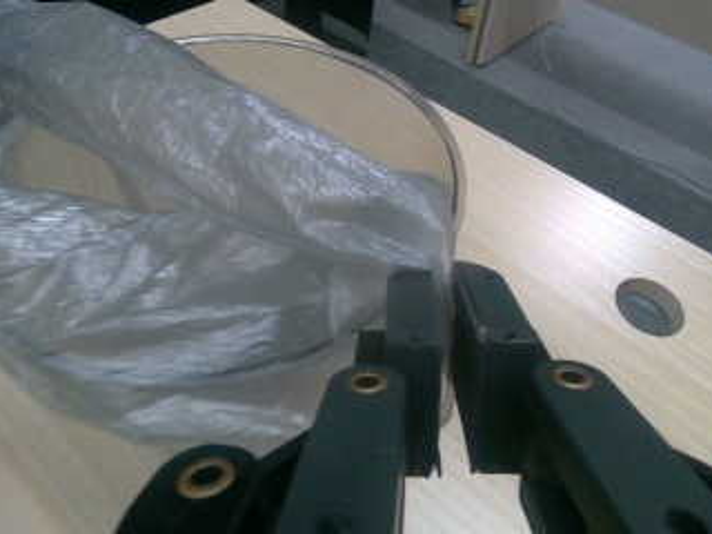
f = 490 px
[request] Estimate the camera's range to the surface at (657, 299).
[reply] 342 millimetres from the camera.
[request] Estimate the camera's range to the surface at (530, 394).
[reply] 66 millimetres from the camera.
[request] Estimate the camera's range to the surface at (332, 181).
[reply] 120 millimetres from the camera.
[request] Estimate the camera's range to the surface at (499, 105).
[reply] 1565 millimetres from the camera.
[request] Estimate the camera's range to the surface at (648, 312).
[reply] 341 millimetres from the camera.
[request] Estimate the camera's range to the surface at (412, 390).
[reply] 73 millimetres from the camera.
